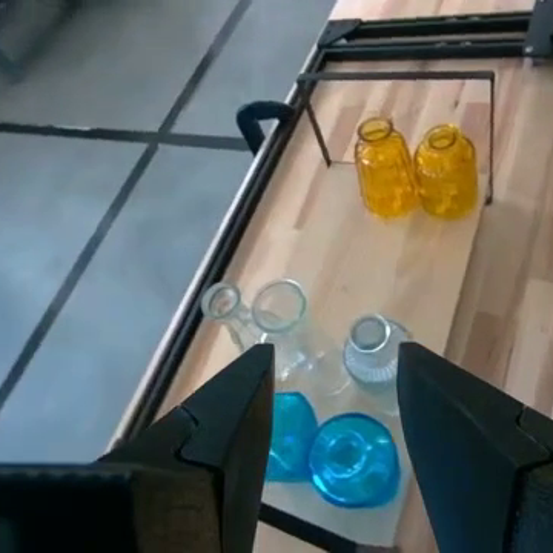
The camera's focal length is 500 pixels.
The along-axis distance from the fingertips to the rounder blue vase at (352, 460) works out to 198mm.
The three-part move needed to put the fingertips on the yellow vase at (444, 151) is 129mm right, 10mm up and 388mm forward.
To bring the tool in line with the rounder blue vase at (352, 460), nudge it right.
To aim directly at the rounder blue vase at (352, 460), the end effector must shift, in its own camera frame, down.
